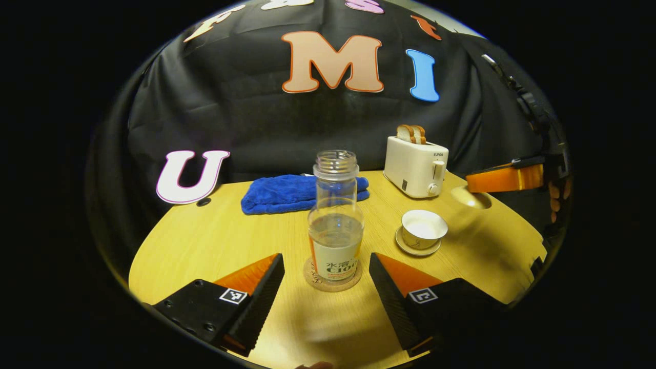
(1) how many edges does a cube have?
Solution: a cube has 12 edges.
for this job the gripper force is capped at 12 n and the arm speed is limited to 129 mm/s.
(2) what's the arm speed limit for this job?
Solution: the arm speed is limited to 129 mm/s.
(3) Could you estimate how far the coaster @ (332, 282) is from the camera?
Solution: 19.8 centimetres
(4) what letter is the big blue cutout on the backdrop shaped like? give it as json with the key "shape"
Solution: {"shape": "letter i"}
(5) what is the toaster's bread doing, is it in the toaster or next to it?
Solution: the bread is in the toaster, sticking out of the top.
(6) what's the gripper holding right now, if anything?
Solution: nothing, the jaws are open
